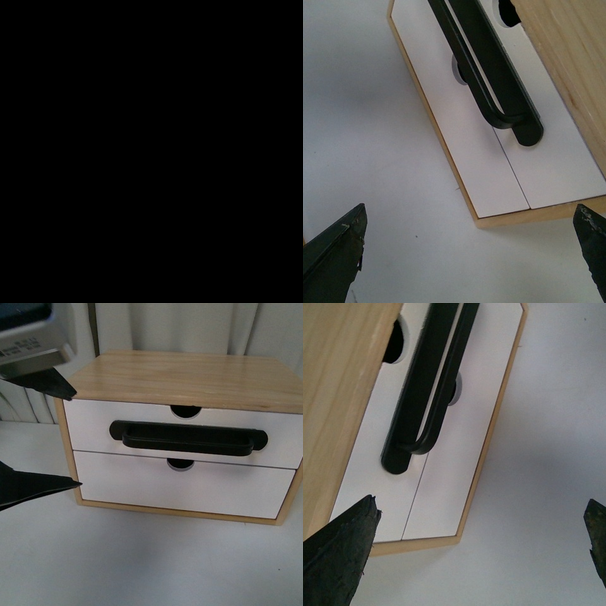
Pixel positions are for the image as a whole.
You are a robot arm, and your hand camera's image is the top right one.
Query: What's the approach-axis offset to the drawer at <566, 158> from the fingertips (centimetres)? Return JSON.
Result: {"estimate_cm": 8.4}
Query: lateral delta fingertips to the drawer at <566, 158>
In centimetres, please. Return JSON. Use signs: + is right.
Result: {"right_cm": 8.1}
